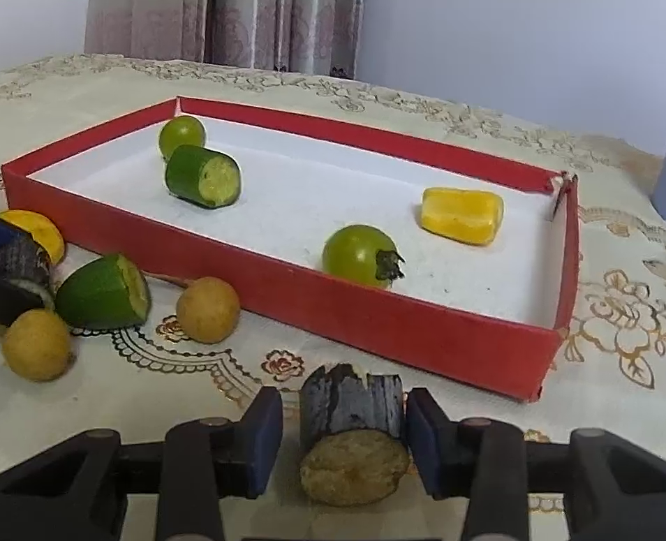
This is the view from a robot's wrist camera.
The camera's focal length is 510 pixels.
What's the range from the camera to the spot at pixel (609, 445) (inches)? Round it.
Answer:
The depth is 3 inches.
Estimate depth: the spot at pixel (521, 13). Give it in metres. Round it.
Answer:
Around 0.99 metres.
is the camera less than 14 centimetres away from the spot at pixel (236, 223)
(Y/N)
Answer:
N.
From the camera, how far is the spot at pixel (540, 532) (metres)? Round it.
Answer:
It's about 0.14 metres away.
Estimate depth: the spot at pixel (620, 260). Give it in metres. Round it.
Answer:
Looks like 0.31 metres.
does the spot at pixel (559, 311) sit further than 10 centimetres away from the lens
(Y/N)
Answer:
Y.
